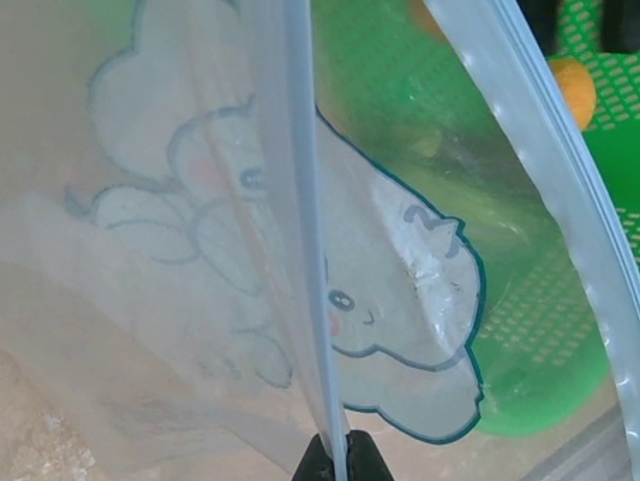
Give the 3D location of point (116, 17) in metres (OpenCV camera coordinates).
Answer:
(-0.111, -0.121, 0.306)

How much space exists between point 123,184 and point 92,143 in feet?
0.09

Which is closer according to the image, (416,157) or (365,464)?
(365,464)

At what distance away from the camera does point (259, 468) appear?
0.34m

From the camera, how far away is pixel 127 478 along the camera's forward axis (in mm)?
317

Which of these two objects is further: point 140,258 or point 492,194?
point 492,194

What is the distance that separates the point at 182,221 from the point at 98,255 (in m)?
0.05

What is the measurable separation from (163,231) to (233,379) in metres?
0.10

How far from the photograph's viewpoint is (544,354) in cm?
32.8

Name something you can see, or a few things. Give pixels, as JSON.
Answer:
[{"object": "zipper", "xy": [295, 214]}]

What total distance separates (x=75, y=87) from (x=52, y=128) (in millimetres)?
26

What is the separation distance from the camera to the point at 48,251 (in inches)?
11.91

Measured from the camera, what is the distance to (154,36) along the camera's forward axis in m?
0.31

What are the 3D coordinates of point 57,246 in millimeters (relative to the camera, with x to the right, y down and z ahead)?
(-144, 4, 304)

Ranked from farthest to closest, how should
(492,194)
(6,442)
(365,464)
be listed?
(492,194)
(6,442)
(365,464)

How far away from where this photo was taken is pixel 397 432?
37.6 centimetres

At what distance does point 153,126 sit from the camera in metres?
0.31

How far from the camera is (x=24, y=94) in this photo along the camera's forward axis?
0.980ft
